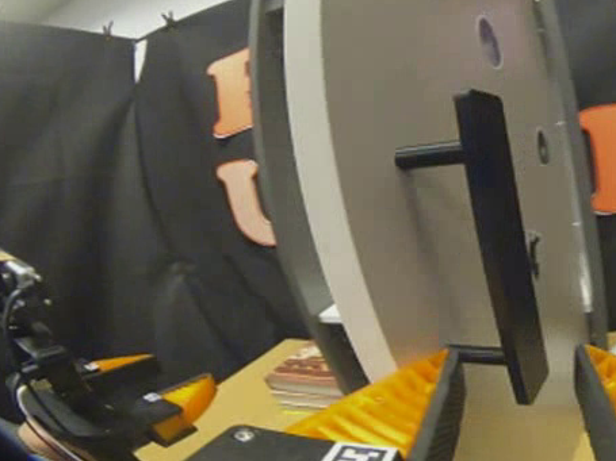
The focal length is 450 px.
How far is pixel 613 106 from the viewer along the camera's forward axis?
76.2cm

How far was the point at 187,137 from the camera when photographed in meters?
1.34

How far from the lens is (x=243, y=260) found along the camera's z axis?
4.376 feet

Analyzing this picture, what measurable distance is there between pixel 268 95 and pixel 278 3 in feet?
0.54

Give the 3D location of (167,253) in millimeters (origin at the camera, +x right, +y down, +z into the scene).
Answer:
(-474, 91, 1370)

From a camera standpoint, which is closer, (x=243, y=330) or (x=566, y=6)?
(x=566, y=6)

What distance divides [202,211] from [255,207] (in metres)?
0.19

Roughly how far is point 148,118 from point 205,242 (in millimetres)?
520

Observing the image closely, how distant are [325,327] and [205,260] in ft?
2.43

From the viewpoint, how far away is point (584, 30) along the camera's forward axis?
0.76 meters

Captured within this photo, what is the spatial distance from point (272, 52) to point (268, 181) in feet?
0.74

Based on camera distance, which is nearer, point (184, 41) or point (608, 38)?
point (608, 38)

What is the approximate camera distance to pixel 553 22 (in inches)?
14.10

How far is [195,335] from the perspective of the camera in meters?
1.39

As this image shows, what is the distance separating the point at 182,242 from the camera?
1361mm

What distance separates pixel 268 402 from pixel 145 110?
109.9cm

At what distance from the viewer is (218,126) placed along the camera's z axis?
50.92 inches

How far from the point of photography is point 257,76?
24.04 inches

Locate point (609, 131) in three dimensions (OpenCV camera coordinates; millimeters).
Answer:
(681, -260, 786)

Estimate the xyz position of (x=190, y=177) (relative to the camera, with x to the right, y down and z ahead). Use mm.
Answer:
(-388, -171, 1344)
